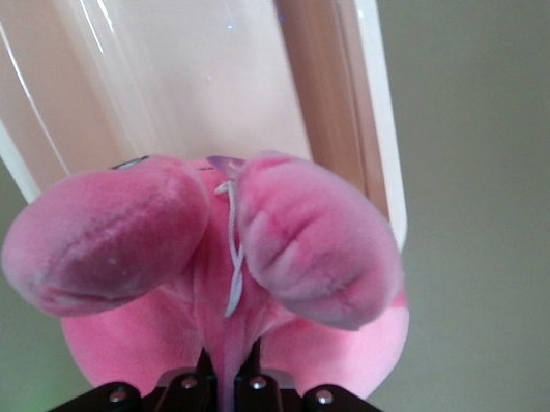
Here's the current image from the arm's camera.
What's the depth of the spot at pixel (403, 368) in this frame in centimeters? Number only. 53.5
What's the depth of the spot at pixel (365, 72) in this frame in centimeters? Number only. 25.3
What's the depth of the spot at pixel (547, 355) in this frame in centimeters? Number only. 54.5
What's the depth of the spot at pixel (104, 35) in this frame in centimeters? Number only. 33.9
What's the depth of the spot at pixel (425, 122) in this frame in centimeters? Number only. 39.4
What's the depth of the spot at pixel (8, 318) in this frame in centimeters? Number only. 45.7
